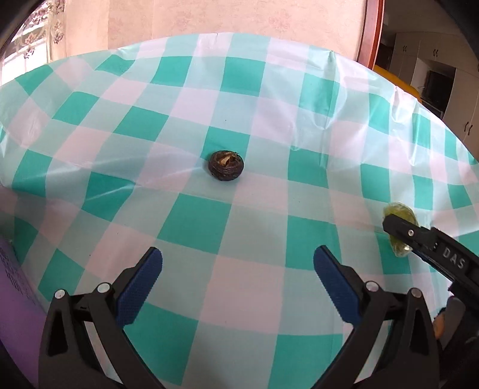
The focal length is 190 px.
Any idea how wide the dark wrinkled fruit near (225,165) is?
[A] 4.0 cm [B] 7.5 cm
A
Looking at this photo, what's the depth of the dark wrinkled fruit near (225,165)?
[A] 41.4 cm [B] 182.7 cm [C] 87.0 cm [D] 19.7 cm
D
